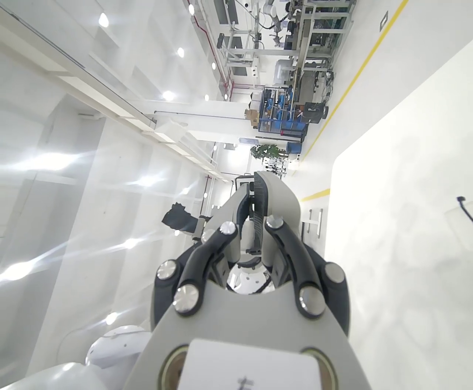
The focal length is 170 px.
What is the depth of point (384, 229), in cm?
32.1
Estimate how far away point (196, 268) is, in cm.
6.9
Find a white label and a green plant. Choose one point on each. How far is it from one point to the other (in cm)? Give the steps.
White label: pixel (214, 365), depth: about 4.5 cm
Green plant: pixel (260, 150), depth: about 596.2 cm
Difference in the image plane: about 124.4 cm
Depth difference = 596.2 - 4.5 = 591.7 cm
Straight-line distance = sqrt(difference in the image plane^2 + depth difference^2) = sqrt(124.4^2 + 591.7^2) = 604.6 cm
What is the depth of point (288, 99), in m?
4.67
